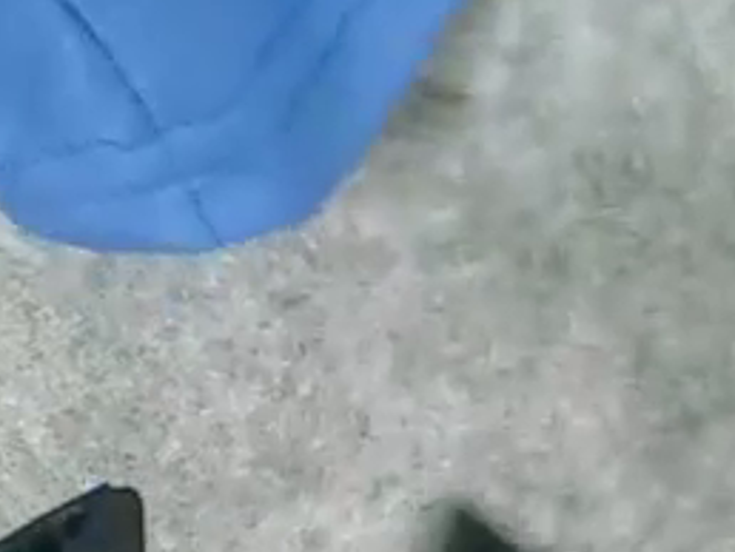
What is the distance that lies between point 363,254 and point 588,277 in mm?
37

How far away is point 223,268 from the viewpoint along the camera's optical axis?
20.6cm

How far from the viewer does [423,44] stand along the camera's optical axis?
0.183m

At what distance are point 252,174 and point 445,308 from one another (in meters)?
0.051

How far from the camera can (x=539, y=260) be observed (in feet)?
0.690

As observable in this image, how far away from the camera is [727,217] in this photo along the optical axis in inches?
8.28

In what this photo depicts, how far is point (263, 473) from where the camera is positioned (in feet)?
0.728

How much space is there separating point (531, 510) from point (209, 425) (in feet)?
0.194

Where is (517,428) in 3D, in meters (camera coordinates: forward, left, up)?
(0.223, -0.025, -0.026)

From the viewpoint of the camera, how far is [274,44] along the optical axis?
17.4 cm

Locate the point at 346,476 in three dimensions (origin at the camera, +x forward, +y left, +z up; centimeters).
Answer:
(22.4, 0.4, -3.5)

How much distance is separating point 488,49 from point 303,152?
0.121 ft

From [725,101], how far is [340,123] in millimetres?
62

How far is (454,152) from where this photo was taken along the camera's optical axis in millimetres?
202

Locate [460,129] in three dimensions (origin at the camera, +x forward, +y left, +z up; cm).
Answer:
(20.0, -1.4, 2.2)

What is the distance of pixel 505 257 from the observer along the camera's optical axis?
210mm

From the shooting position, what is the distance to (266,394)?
216 mm
